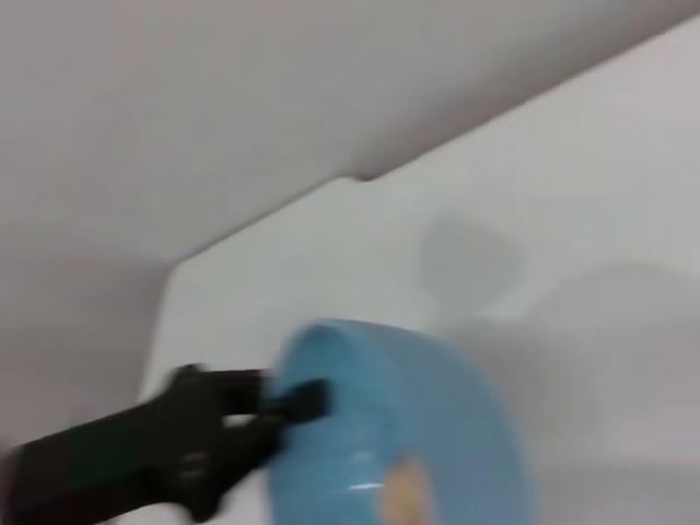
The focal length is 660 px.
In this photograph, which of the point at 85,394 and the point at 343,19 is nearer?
the point at 343,19

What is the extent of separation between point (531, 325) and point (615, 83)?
16.2 cm

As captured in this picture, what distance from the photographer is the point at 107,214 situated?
29.35 inches

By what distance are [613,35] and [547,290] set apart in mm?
177

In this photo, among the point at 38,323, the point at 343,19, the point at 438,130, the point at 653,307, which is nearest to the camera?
the point at 653,307

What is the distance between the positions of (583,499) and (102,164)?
50.7 cm

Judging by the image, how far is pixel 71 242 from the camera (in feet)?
2.680

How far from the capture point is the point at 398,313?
0.523m

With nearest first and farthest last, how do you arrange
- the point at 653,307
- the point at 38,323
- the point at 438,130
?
the point at 653,307
the point at 438,130
the point at 38,323

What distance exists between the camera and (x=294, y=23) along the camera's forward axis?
443mm

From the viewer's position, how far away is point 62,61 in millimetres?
494

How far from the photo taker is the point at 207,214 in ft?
2.425

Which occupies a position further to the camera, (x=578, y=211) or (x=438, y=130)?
(x=438, y=130)

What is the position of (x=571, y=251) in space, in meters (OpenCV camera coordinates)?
(0.132, -0.008, 0.410)

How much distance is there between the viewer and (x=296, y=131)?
0.568m

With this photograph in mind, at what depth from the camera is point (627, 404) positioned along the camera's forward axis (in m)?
0.351

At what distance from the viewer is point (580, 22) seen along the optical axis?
1.417ft

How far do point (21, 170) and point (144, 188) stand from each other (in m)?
0.114

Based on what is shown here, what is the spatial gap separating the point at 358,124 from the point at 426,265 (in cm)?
13.4

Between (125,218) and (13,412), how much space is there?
468mm

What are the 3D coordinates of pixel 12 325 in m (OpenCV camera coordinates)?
(-0.527, 0.094, 1.022)

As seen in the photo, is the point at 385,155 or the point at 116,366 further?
the point at 116,366

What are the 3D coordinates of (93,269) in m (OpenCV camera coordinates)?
(-0.359, 0.007, 0.907)
